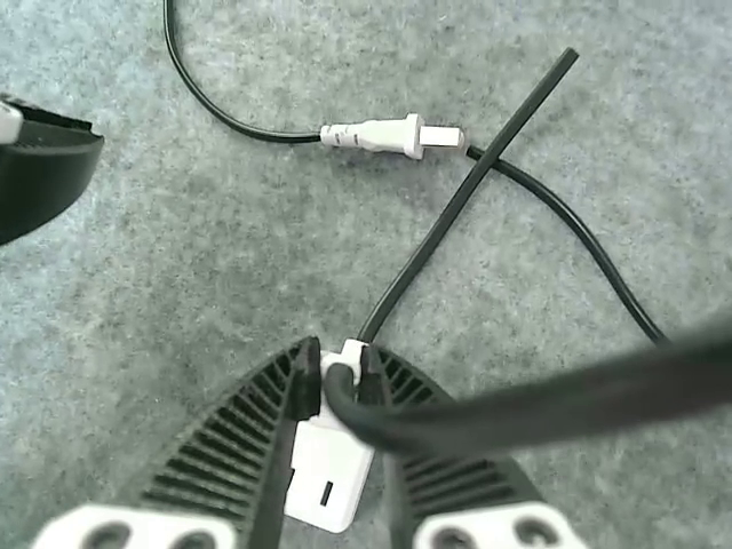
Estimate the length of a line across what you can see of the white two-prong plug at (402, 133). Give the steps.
True size: about 4.8 cm
Edges: (340, 124), (463, 143)
Apparent size = sqrt((463 - 340)^2 + (143 - 124)^2) = 124 px
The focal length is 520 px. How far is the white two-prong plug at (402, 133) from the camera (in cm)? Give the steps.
Distance from the camera = focal length * true size / apparent size = 520 * 4.8 / 124 = 20.1 cm
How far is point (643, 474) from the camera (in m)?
0.170
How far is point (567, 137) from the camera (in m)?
0.205
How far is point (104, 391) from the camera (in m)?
0.183
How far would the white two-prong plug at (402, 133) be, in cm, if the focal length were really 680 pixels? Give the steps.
Distance from the camera = focal length * true size / apparent size = 680 * 4.8 / 124 = 26.3 cm
